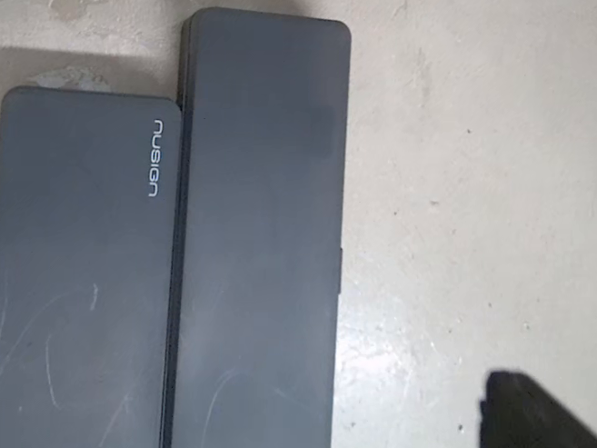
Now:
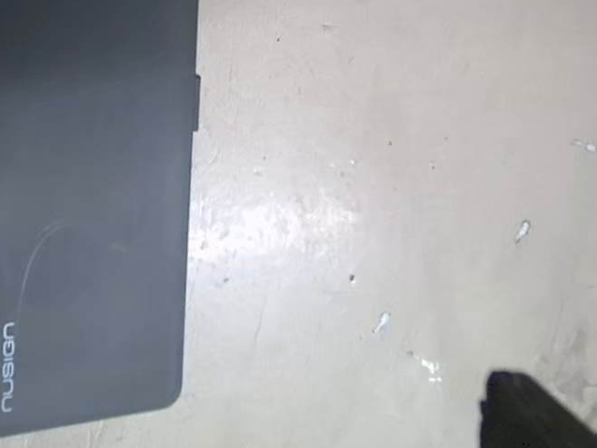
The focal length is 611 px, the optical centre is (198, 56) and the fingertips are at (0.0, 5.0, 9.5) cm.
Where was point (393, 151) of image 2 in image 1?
[492, 312]
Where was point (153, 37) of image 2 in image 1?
[308, 220]
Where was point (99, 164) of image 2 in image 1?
[267, 322]
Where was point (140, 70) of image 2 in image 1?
[298, 245]
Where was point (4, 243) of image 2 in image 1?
[193, 386]
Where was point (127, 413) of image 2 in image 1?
out of view
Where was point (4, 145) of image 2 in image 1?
[198, 305]
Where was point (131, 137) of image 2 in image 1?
[290, 300]
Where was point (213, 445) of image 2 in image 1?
out of view
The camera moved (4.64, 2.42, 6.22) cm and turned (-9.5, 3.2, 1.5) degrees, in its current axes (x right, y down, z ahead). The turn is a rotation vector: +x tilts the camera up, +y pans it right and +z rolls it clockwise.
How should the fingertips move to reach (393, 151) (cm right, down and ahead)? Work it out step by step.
Same point in image 1: (492, 312)
Lens distortion: small, but non-square pixels can throw off triangulation
Depth by eye ≈ 25.6 cm
Right of the camera ≈ 8.2 cm
Down from the camera ≈ 3.7 cm
From the fingertips = (right, down, depth) - fingertips = (8.2, 3.7, 25.6) - (0.0, 5.0, 9.5) = (8.2, -1.3, 16.1) cm
Between the fingers? no
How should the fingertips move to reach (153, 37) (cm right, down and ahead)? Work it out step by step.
Same point in image 1: (308, 220)
Lens distortion: small
With the camera's turn undone = (308, 220) rotated by (9.5, -3.2, -1.5) degrees = (273, 112)
Disparity in x = 273 - 153 = 120 px
Pixels from centre = 273 - 198 = 75 px
Depth = (focal length · move right - pixels from centre · move ahead) / disparity = (611 · 4.64 - 75 · 6.22) / 120 = (2835.04 - 466.5) / 120 = 2368.54 / 120 = 19.7 cm
Right of the camera = (x - centre x) · depth / focal length = (153 - 198) · 19.7 / 611 = -1.5 cm
Down from the camera = (y - centre y) · depth / focal length = (37 - 56) · 19.7 / 611 = -0.6 cm
From the fingertips = (right, down, depth) - fingertips = (-1.5, -0.6, 19.7) - (0.0, 5.0, 9.5) = (-1.5, -5.6, 10.2) cm
Between the fingers? no
